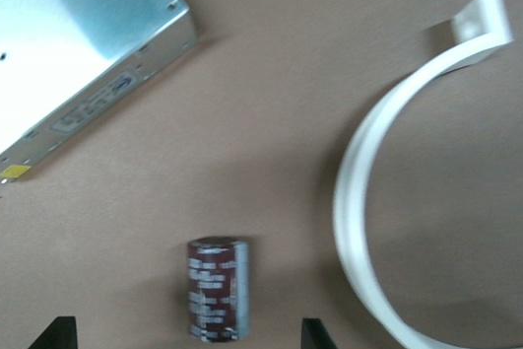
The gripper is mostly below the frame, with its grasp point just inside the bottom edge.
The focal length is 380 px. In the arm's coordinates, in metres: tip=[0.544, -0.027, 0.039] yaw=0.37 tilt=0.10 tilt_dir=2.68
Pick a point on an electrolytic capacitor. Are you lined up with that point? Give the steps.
Electrolytic capacitor: at (217, 290)
Where the gripper would land: (193, 325)
Gap right in the image ≈ 0.012 m
Gap up in the image ≈ 0.017 m
Image right, in the arm's axes = (cos(yaw), sin(yaw)) = (cos(0.37), sin(0.37)) = (0.932, 0.362)
Image up, in the arm's axes = (-sin(yaw), cos(yaw)) = (-0.362, 0.932)
Move = gap right * image right + gap up * image up = 0.012 * (0.932, 0.362) + 0.017 * (-0.362, 0.932) = (0.005, 0.020) m
New position = tip + move = (0.544, -0.027) + (0.005, 0.020) = (0.549, -0.007) m
Length of the move = sqrt(0.005^2 + 0.020^2) = 0.021 m
Lined up (within 0.02 m)? 0.021 >= 0.02, so no
